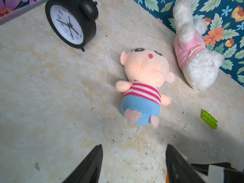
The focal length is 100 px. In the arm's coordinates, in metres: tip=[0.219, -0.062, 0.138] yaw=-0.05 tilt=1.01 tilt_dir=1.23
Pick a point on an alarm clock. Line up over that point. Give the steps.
Alarm clock: pixel (71, 23)
Going straight down, the gripper lands at: (107, 149)
Gap right in the picture ≈ -0.111 m
Gap up in the picture ≈ 0.213 m
Picture right, in the arm's axes = (cos(yaw), sin(yaw)) = (cos(-0.05), sin(-0.05)) = (0.999, -0.050)
Picture up, in the arm's axes = (-sin(yaw), cos(yaw)) = (0.050, 0.999)
Move = gap right × picture right + gap up × picture up = -0.111 × (0.999, -0.050) + 0.213 × (0.050, 0.999) = (-0.100, 0.218) m
New position = tip + move = (0.219, -0.062) + (-0.100, 0.218) = (0.119, 0.156) m
Length of the move = √((-0.100)² + 0.218²) = 0.240 m
Lined up to begin with (within 0.02 m)? 0.240 ≥ 0.02, so no
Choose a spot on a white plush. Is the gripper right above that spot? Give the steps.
White plush: pixel (197, 56)
Going straight down, the gripper lands at: (107, 149)
Gap right in the picture ≈ 0.226 m
Gap up in the picture ≈ 0.237 m
Picture right, in the arm's axes = (cos(yaw), sin(yaw)) = (cos(-0.05), sin(-0.05)) = (0.999, -0.050)
Picture up, in the arm's axes = (-sin(yaw), cos(yaw)) = (0.050, 0.999)
Move = gap right × picture right + gap up × picture up = 0.226 × (0.999, -0.050) + 0.237 × (0.050, 0.999) = (0.238, 0.225) m
New position = tip + move = (0.219, -0.062) + (0.238, 0.225) = (0.457, 0.163) m
Length of the move = √(0.238² + 0.225²) = 0.328 m
Lined up (within 0.02 m)? 0.328 ≥ 0.02, so no
